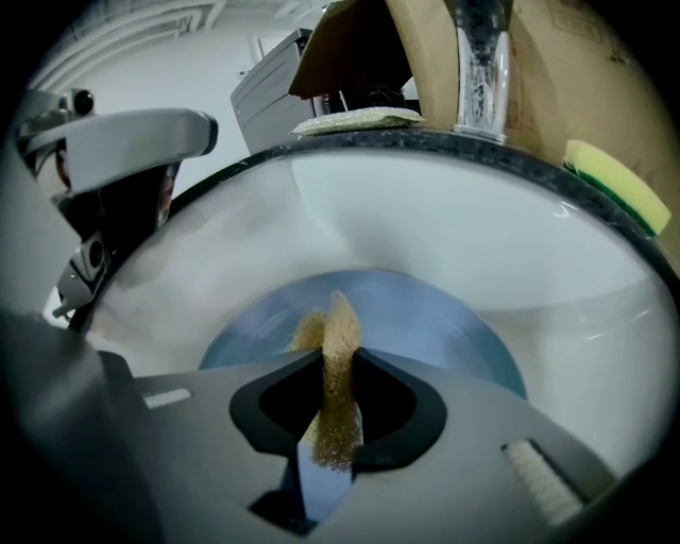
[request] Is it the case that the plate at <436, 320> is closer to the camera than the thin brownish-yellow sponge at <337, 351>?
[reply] no
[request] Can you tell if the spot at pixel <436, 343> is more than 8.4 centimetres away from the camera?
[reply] yes
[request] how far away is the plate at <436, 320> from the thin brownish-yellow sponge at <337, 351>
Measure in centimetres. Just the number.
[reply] 10.6
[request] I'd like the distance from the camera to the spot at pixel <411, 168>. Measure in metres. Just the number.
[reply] 0.108
